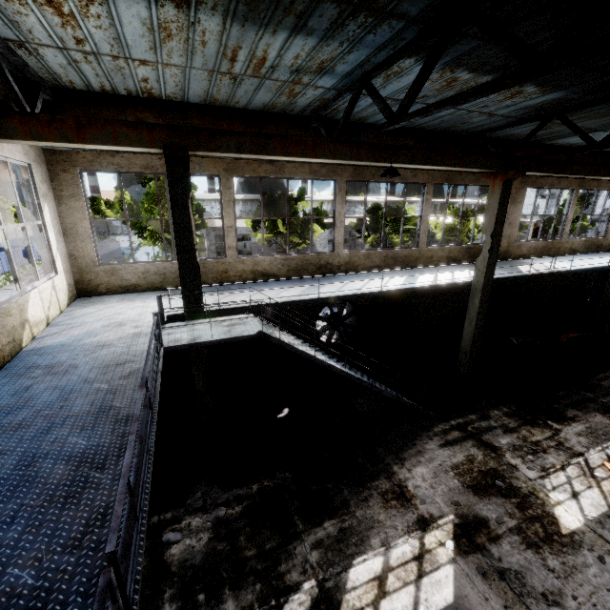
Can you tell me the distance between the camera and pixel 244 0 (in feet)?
14.9

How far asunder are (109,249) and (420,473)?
56983mm

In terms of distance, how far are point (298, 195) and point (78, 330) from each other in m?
23.1

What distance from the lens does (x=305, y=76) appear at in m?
7.10

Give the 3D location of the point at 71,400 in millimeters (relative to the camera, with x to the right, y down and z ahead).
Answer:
(-3344, 1369, 4359)

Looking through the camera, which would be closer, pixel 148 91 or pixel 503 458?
pixel 148 91

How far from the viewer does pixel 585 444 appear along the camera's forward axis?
29.8ft

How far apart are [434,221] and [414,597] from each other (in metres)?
37.0

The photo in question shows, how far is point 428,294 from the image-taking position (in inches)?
561

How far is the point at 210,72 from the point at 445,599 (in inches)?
457

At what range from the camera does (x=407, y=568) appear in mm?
5957

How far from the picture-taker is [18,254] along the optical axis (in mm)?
34844

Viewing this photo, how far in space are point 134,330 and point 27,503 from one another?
4.32 m

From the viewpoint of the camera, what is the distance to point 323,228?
85.4ft

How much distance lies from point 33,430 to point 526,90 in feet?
40.4

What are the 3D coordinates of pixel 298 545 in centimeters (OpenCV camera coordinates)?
(-13, 501, 635)

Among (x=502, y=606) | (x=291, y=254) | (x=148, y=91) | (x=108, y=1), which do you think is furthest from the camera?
(x=291, y=254)

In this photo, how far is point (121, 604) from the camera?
6.14 ft

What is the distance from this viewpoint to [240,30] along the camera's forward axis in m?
5.27

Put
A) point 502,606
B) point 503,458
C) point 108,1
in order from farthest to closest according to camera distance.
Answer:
point 503,458 → point 502,606 → point 108,1

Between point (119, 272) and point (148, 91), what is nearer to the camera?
point (148, 91)

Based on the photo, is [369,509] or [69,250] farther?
[69,250]

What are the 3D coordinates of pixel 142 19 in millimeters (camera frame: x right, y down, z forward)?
(-2649, -4654, 4973)
